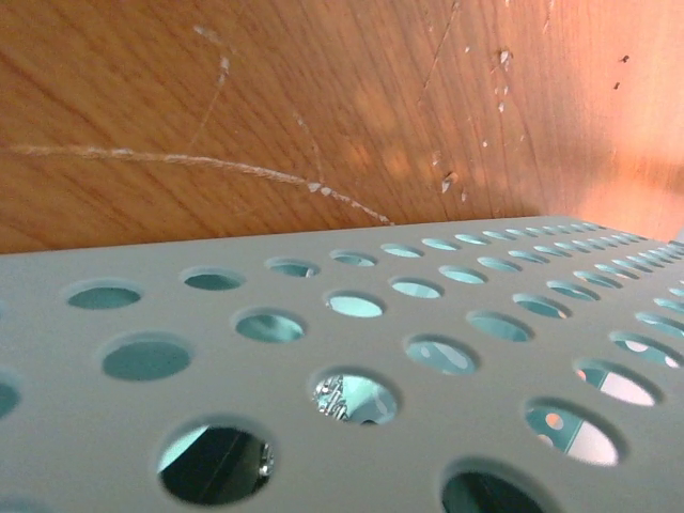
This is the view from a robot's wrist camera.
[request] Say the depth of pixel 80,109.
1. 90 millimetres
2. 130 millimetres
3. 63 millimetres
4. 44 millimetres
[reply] 3. 63 millimetres
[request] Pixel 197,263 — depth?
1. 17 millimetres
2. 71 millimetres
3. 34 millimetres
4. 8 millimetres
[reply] 2. 71 millimetres
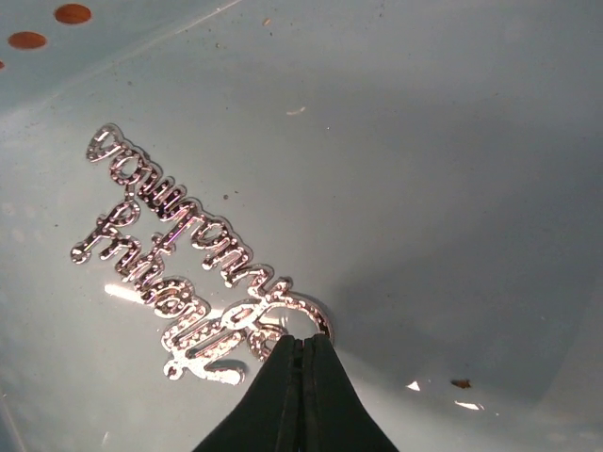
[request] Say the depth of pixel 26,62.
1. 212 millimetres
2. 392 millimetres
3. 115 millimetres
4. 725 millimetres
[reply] 3. 115 millimetres
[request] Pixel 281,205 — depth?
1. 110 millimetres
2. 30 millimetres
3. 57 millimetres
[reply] 1. 110 millimetres
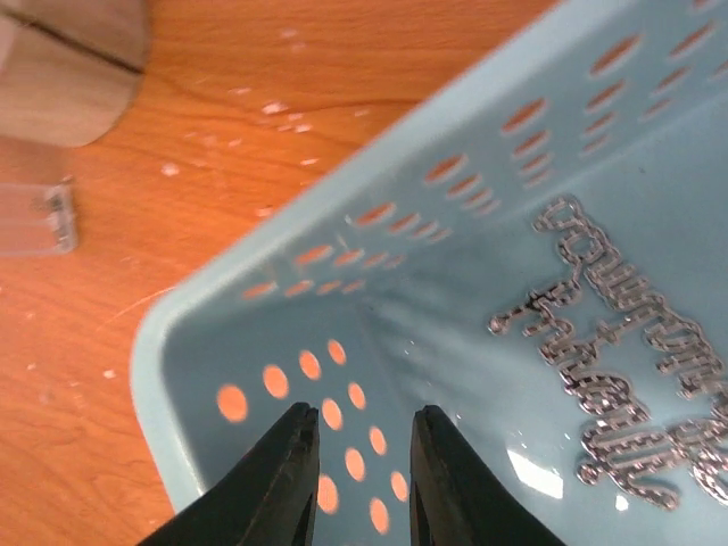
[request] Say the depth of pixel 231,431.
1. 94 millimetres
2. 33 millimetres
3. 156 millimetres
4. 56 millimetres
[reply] 1. 94 millimetres
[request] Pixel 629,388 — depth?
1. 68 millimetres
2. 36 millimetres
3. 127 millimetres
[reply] 3. 127 millimetres
